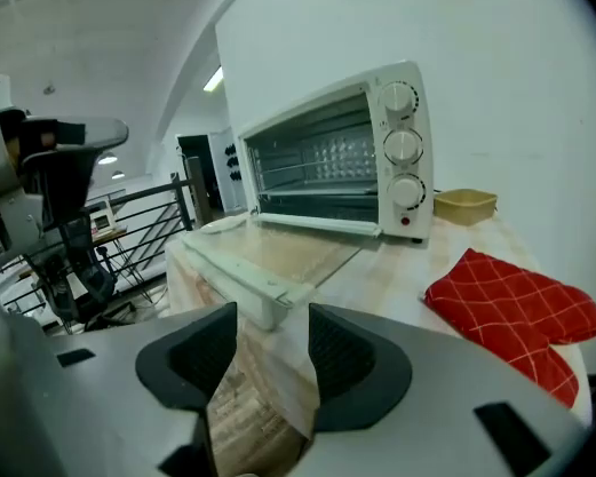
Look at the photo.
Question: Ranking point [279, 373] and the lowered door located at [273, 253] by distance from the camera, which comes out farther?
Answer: The lowered door located at [273, 253].

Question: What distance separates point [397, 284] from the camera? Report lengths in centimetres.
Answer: 19.8 cm.

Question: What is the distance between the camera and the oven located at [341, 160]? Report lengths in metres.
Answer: 0.510 m.

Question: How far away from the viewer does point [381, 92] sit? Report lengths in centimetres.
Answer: 17.9 cm.

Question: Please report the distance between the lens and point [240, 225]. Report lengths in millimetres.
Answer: 495 mm.

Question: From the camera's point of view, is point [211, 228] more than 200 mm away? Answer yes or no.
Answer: Yes.

